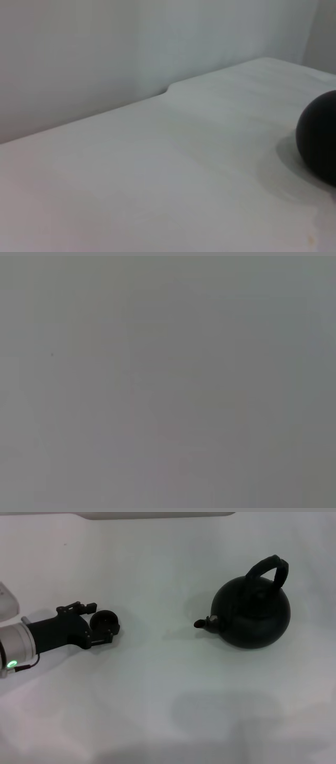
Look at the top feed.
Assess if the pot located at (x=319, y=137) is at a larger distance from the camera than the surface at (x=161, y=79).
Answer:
no
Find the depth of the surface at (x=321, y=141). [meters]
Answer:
0.326
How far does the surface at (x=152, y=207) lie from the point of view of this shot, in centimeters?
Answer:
28.7
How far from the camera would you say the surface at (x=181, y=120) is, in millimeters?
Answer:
452
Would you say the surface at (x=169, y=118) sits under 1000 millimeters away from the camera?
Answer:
yes
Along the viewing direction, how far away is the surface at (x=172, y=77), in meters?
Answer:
0.589
